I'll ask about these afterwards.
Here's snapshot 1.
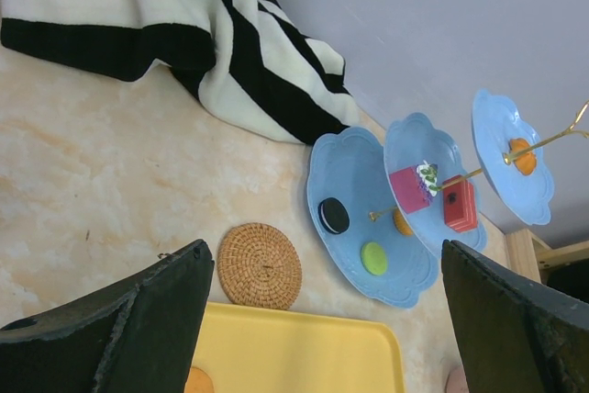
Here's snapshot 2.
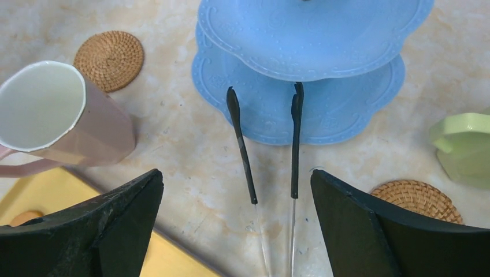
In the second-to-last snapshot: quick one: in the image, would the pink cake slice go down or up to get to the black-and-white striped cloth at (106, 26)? up
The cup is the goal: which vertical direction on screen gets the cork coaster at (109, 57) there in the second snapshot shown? down
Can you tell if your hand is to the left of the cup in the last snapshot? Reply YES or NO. NO
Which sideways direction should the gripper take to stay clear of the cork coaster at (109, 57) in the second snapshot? right
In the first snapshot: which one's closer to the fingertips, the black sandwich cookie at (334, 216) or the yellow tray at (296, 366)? the yellow tray
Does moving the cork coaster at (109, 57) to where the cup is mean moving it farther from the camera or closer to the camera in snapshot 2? closer
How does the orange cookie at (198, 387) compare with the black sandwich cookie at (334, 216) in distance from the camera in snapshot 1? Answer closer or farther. closer
